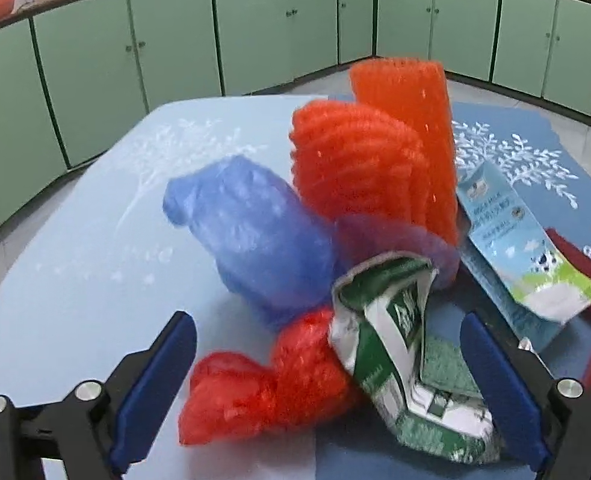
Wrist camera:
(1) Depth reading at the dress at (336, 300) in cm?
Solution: no dress visible
(2) Do you have the green-and-white crushed carton in sight?
Solution: yes
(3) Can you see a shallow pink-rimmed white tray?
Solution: no
(4) What's the z-distance of the spot at (156, 464) from the camera in cm?
Solution: 14.7
